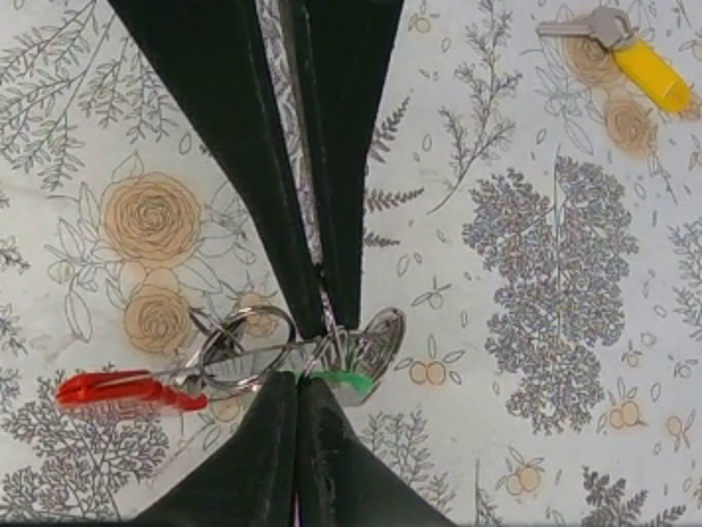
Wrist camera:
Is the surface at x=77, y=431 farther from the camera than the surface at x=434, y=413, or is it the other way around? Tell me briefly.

The surface at x=434, y=413.

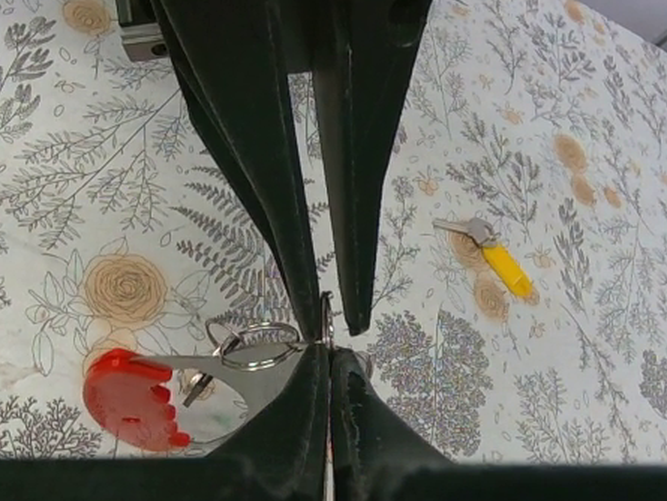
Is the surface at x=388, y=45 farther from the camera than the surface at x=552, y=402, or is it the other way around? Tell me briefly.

The surface at x=552, y=402.

